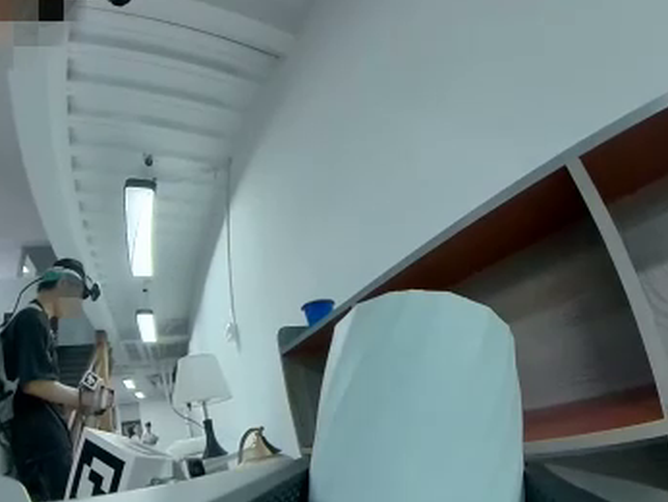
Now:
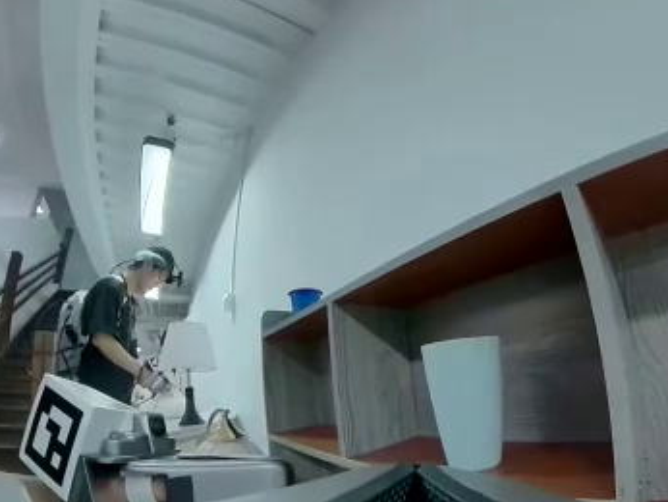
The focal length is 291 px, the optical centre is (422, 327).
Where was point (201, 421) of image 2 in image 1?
[225, 451]
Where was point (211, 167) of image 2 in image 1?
[194, 202]
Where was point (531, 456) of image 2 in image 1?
[571, 412]
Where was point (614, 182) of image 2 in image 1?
[608, 152]
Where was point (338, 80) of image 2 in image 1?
[315, 98]
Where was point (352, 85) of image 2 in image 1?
[331, 101]
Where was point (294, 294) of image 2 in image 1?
[307, 307]
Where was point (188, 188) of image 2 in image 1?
[174, 225]
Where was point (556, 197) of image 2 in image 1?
[561, 172]
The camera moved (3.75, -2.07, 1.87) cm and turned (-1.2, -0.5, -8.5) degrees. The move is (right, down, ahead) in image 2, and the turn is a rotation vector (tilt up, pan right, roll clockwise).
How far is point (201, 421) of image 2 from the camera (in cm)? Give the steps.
In image 1: (225, 451)
Lens distortion: too large to triangulate
Depth ≈ 87.3 cm
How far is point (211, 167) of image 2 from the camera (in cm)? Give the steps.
In image 1: (194, 202)
Lens distortion: too large to triangulate
Depth ≈ 180.2 cm
